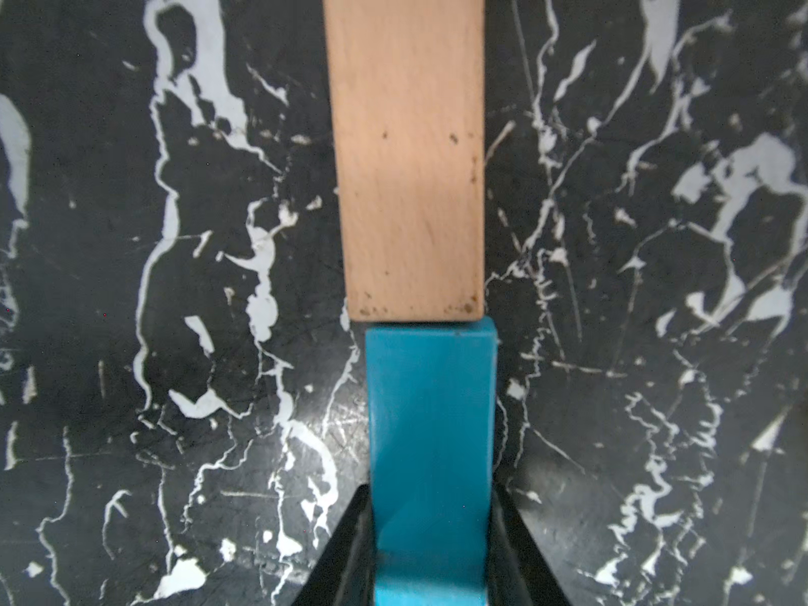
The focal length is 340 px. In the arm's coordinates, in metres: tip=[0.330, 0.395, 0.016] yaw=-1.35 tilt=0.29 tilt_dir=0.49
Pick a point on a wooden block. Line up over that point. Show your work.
Wooden block: pixel (406, 57)
Spot straight below the gripper: (436, 500)
Gap right in the image ~ -0.005 m
Gap up in the image ~ 0.097 m
Image right, in the arm's axes = (cos(yaw), sin(yaw)) = (cos(-1.35), sin(-1.35)) = (0.219, -0.976)
Image up, in the arm's axes = (-sin(yaw), cos(yaw)) = (0.976, 0.219)
Move = gap right * image right + gap up * image up = -0.005 * (0.219, -0.976) + 0.097 * (0.976, 0.219) = (0.094, 0.026) m
Goal = tip + move = (0.330, 0.395) + (0.094, 0.026) = (0.424, 0.421) m
Distance to move = sqrt(0.094**2 + 0.026**2) = 0.098 m
Lined up before moving (within 0.02 m)? 0.098 >= 0.02, so no
